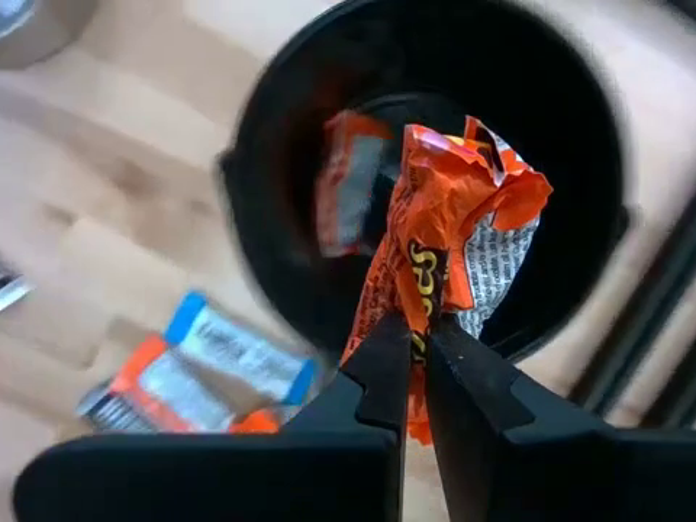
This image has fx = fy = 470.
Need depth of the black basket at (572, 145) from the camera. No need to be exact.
19 centimeters

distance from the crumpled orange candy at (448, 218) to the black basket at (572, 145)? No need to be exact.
13 centimeters

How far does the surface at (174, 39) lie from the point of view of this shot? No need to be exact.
27 centimeters

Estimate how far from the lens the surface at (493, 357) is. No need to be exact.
8 centimeters

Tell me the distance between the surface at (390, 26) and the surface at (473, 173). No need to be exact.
10 centimeters

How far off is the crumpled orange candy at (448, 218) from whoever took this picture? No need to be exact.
10 centimeters

